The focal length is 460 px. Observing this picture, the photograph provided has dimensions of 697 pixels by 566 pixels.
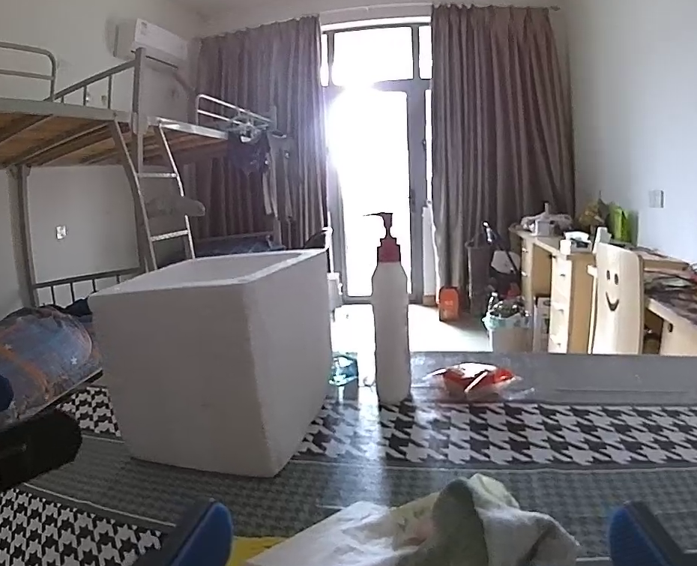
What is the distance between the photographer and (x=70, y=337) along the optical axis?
1.373 meters

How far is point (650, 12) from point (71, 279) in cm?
330.6

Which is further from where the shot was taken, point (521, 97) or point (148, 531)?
point (521, 97)

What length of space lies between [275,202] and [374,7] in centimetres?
195.4

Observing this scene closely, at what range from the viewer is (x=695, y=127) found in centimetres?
143.8

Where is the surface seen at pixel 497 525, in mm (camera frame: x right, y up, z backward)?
(70, -115, -189)

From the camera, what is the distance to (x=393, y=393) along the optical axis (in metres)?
0.459

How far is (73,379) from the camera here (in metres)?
1.372

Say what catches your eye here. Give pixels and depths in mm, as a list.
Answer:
- grey-green cloth [464, 552]: 198 mm
- white foam box [215, 357]: 326 mm
- pump bottle [391, 326]: 451 mm
- red snack packet [478, 379]: 448 mm

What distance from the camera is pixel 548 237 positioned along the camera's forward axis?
2.579 m

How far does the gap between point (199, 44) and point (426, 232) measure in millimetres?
2885

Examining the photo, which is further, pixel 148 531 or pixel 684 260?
pixel 684 260

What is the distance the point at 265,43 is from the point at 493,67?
2003 millimetres

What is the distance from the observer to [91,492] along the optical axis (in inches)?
12.82

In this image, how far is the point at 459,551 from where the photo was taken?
20.0 cm

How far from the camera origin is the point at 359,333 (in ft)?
10.572

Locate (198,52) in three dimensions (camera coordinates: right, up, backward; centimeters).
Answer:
(-149.5, 227.8, -389.8)

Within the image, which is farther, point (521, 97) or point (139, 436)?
point (521, 97)
